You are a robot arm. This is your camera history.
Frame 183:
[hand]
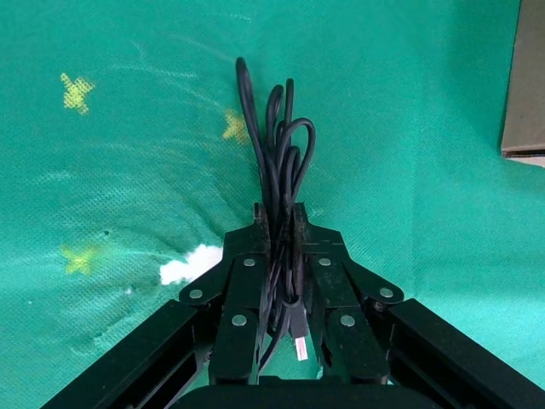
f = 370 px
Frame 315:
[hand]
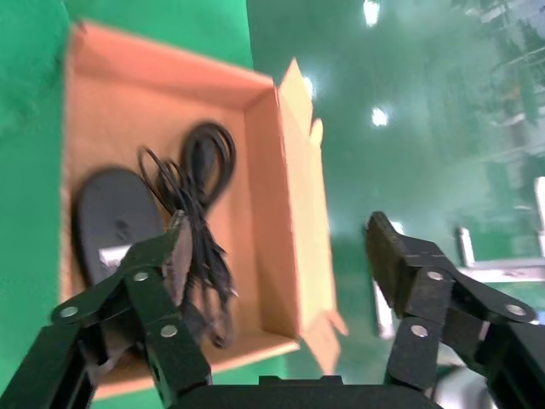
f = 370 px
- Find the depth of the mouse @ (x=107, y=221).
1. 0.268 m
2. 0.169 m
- 1
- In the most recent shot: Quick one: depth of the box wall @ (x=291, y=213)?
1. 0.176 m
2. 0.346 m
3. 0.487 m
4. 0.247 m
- 2
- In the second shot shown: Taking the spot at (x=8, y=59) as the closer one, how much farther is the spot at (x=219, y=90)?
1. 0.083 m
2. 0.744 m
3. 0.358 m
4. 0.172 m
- 1
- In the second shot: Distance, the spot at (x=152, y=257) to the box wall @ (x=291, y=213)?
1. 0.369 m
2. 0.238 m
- 2
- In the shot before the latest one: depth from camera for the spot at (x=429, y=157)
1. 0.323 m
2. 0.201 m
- 2
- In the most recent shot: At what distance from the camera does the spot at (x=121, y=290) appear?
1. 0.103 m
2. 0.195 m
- 1
